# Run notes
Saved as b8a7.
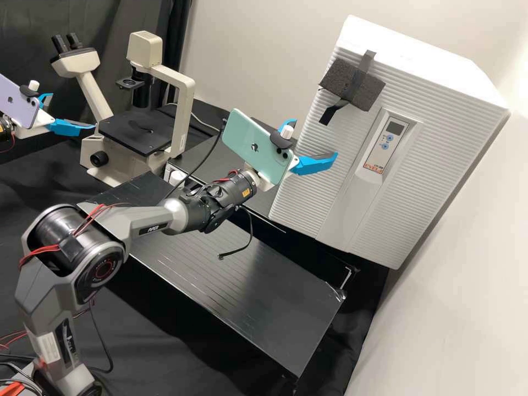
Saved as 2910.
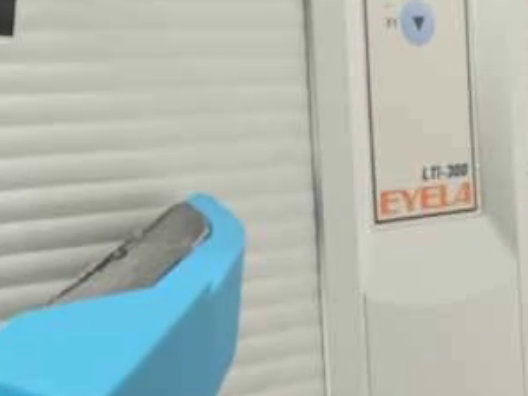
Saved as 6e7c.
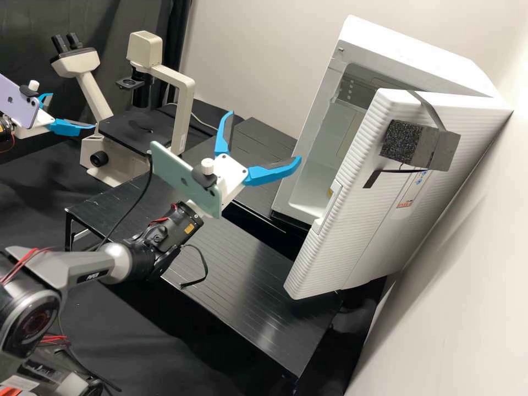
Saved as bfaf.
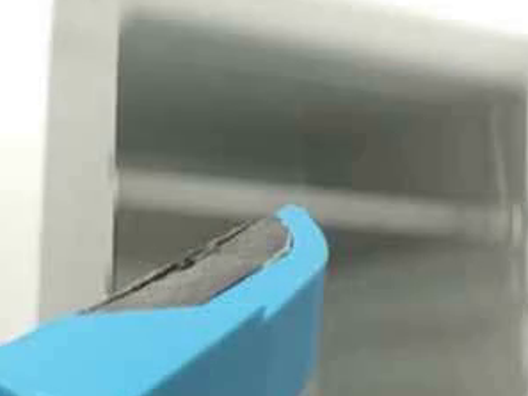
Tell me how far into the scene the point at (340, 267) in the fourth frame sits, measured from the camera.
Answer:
0.341 m.
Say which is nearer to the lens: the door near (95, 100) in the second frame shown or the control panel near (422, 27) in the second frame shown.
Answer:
The door.
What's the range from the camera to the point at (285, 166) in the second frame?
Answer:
The depth is 0.180 m.
